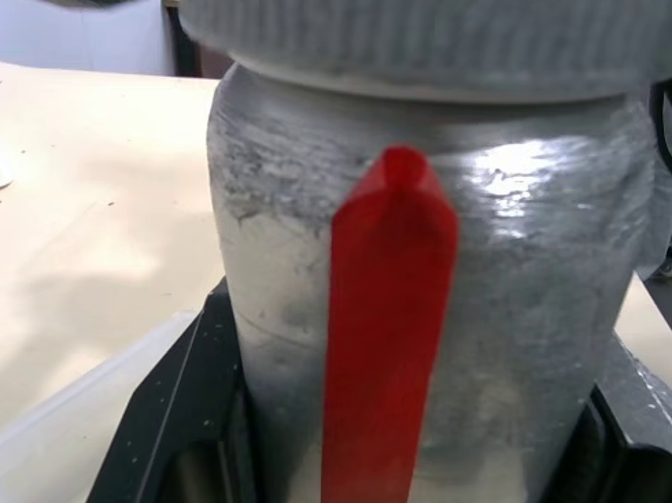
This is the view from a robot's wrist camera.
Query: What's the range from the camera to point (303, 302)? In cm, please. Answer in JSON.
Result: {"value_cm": 5.5}
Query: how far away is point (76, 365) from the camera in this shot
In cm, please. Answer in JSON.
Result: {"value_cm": 26.3}
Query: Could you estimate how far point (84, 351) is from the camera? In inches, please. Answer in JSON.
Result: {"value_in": 10.7}
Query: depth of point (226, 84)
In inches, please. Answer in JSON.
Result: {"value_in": 2.4}
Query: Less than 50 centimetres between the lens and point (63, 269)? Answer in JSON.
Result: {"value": true}
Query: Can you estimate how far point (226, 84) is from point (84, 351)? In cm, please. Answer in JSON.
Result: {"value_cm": 24.9}
